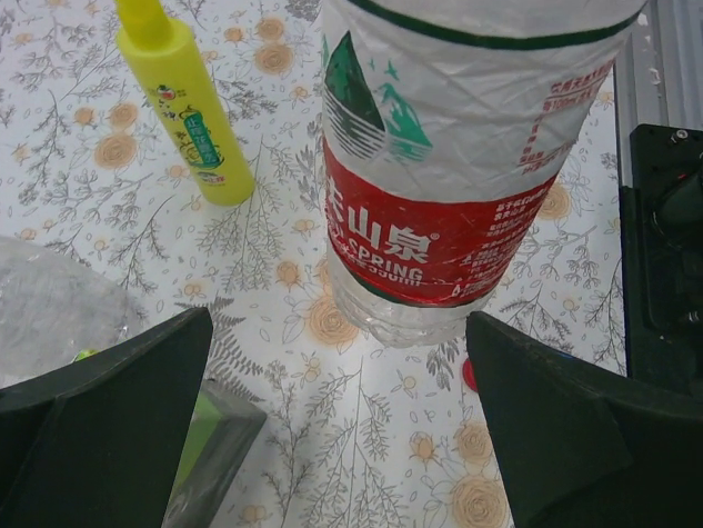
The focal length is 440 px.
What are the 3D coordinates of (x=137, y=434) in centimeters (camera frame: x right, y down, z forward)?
(-4.9, 3.9, 9.8)

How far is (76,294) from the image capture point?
36.0 cm

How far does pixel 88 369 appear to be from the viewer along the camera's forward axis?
87 mm

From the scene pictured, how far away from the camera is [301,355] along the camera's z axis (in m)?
0.346

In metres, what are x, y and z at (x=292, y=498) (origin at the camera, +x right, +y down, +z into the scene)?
(-0.043, 0.170, 0.311)

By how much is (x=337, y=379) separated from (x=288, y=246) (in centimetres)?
12.0

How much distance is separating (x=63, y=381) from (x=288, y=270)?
0.951ft

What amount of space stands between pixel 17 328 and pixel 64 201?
0.388ft

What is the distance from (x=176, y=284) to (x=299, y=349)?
12.0 centimetres

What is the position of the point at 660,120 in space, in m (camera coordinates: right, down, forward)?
(0.301, -0.140, 0.428)

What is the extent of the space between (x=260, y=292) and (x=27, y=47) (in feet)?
1.245

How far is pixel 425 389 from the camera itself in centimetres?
33.8

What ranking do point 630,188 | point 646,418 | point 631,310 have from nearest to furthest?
point 646,418, point 631,310, point 630,188

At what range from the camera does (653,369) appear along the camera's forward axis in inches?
13.73

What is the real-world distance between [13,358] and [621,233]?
0.525 m

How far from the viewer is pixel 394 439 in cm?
32.6

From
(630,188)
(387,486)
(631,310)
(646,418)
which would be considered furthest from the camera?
(630,188)

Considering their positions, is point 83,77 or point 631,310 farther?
point 83,77

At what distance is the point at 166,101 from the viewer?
0.266 m

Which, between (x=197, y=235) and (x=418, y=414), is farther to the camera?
(x=197, y=235)

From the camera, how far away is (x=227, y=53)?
44.9cm

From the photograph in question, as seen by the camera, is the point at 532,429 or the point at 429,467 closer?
the point at 532,429

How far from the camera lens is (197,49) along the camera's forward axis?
0.251 m
